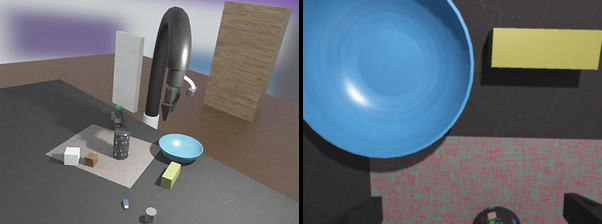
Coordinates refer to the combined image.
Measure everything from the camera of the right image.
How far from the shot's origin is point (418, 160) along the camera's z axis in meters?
0.349

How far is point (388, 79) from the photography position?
32.2cm

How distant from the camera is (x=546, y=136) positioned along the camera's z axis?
13.33 inches

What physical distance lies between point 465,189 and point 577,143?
0.513 feet

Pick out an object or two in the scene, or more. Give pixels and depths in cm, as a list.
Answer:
- bowl [384, 73]: 32.1 cm
- block [544, 48]: 27.1 cm

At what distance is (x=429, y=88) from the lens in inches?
12.58

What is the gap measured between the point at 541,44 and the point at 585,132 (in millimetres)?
139

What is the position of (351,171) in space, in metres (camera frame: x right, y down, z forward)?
(-0.136, 0.079, 0.357)

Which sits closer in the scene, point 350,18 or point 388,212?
point 350,18

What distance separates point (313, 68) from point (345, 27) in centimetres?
5.8

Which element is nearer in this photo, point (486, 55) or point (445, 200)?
point (486, 55)

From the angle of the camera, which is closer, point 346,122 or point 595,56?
point 595,56

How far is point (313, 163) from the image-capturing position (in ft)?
1.166

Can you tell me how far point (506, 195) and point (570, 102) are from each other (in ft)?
0.480

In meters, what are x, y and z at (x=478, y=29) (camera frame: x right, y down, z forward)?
(0.031, -0.097, 0.312)

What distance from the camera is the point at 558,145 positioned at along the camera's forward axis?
1.113 feet

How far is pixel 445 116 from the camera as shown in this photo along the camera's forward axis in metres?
0.291

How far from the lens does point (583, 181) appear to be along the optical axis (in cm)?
34.9
